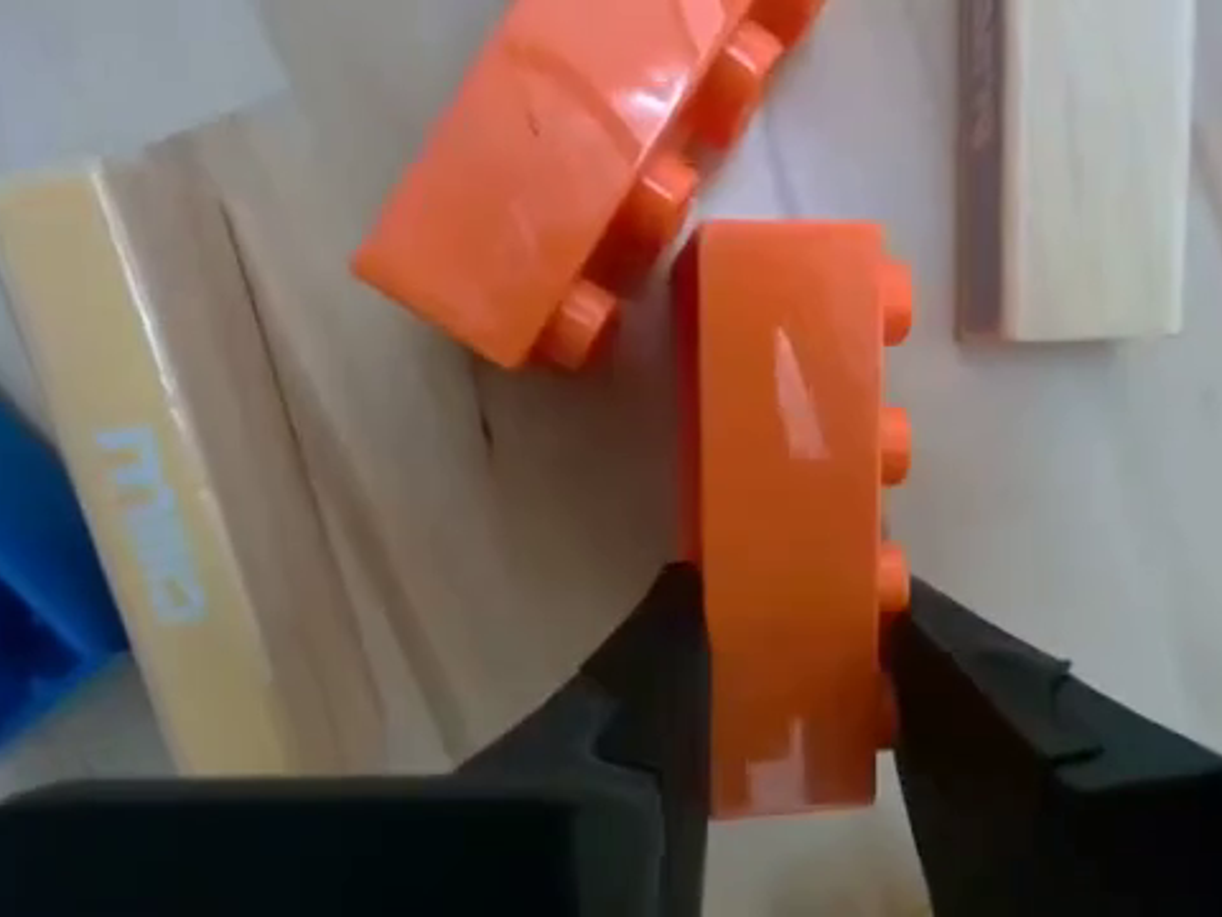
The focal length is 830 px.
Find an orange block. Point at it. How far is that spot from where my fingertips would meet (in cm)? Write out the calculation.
Where the fingertips would meet: at (800, 602), depth ≈ 10.9 cm
Orange block: at (614, 85), depth ≈ 8.5 cm
Forward = object depth − fingertip depth = 8.5 − 10.9 = -2.4 cm
Right of the fingertips ≈ -2.1 cm
Down from the fingertips ≈ -5.7 cm
Straight-line distance = √(forward² + right² + down²) = √((-2.4)² + (-2.1)² + (-5.7)²) = 6.5 cm
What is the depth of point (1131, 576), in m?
0.130
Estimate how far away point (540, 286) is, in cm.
8.7
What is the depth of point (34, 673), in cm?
9.7
